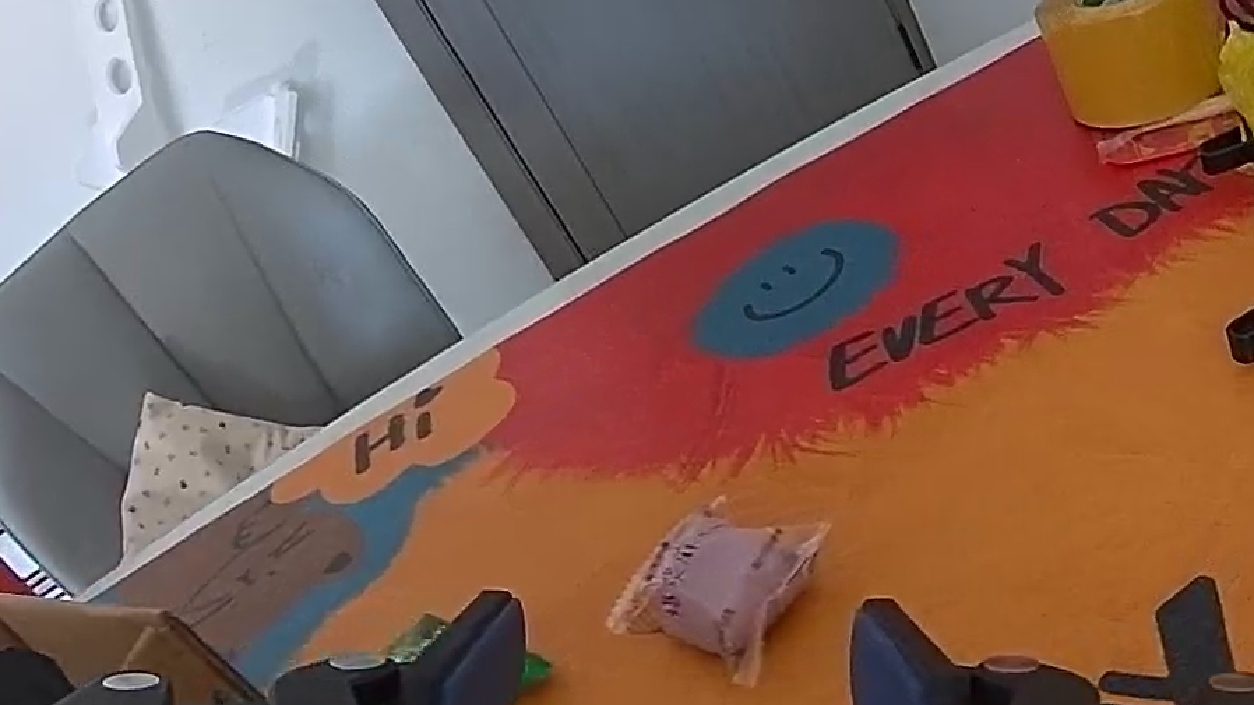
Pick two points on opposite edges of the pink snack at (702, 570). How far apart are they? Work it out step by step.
Real size ≈ 4.2 cm
Edges: (654, 552), (789, 605)
Apparent size = √((789 - 654)² + (605 - 552)²) = 145 px
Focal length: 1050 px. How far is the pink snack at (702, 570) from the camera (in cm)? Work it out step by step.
Distance from the camera = focal length × real size / apparent size = 1050 × 4.2 / 145 = 30.4 cm
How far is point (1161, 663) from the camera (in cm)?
22.3
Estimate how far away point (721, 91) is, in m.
1.98
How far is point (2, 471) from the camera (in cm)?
78.9
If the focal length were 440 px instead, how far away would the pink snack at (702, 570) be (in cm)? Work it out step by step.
Distance from the camera = focal length × real size / apparent size = 440 × 4.2 / 145 = 12.7 cm
